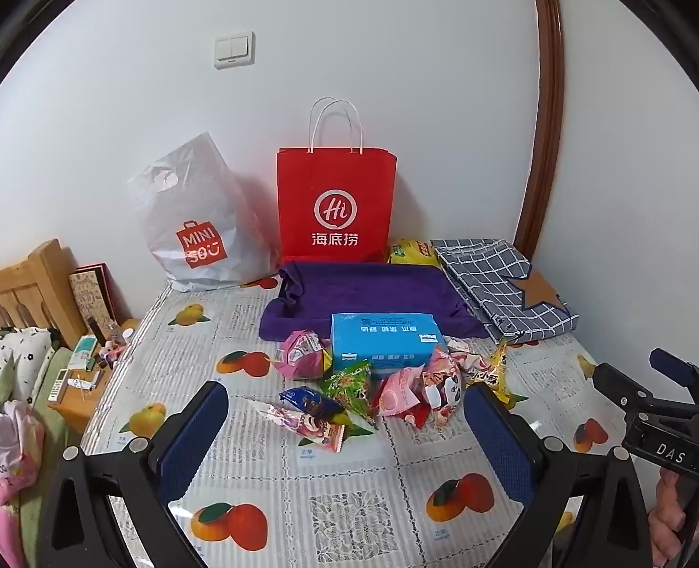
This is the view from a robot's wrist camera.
What is the direct line distance between the grey plastic bag at pixel (200, 223) and the folded checked fabric at pixel (504, 283)? Just about 66.2cm.
Compute the depth of the purple cloth at pixel (366, 292) in camera coordinates. 56.9cm, roughly.
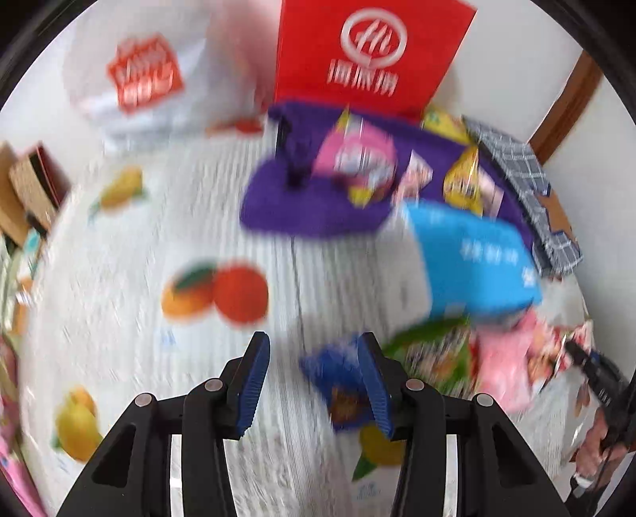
What is the direct line distance between the purple tray at pixel (318, 207) and the blue snack packet at pixel (341, 381)? Just about 12.3cm.
Compute the depth of the purple tray at pixel (318, 207) in camera coordinates. 17.7cm, roughly.
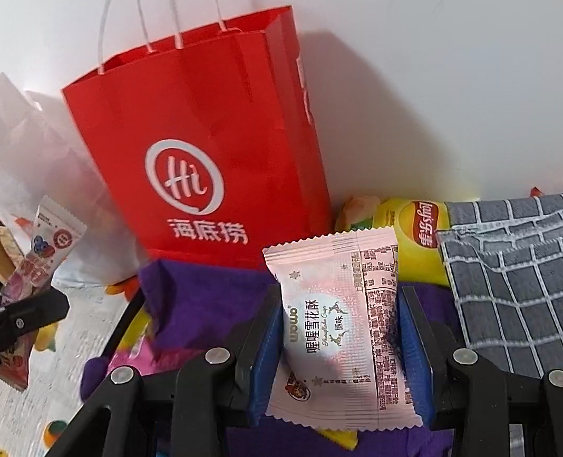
What is the direct line distance between the pink snack packet at pixel (340, 328) and pixel (312, 38)? Just about 27.6cm.
Compute the depth of pixel (524, 153) in camera coordinates. 29.4cm, roughly.
